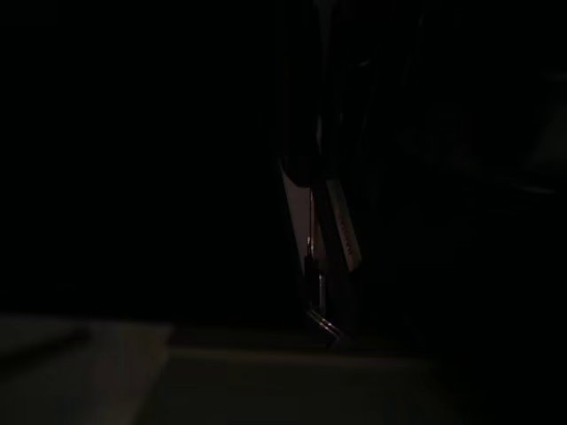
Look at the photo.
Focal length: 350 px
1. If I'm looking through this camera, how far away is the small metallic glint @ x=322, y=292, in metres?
Roughly 0.116 metres from the viewpoint.
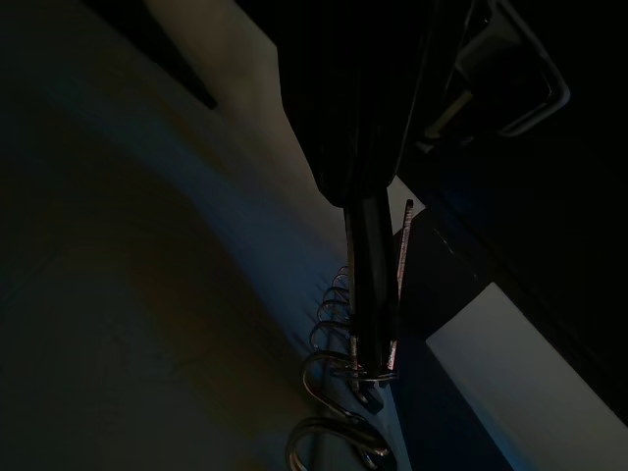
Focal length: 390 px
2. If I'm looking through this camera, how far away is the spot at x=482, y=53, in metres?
Roughly 0.243 metres from the viewpoint.
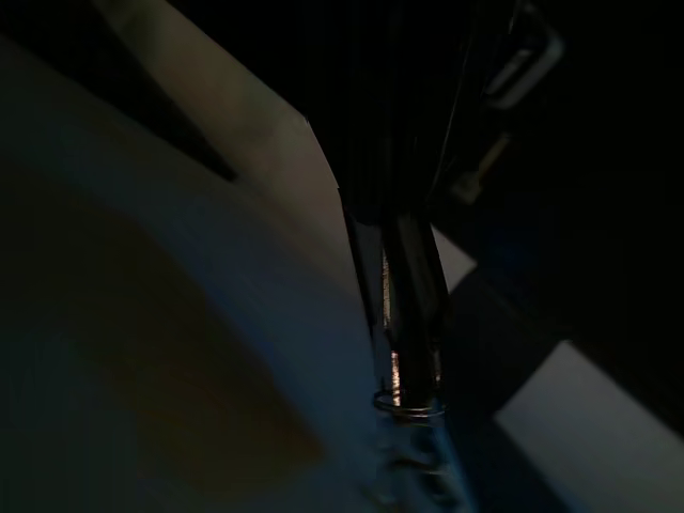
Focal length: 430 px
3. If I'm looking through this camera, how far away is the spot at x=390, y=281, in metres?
Roughly 0.087 metres from the viewpoint.
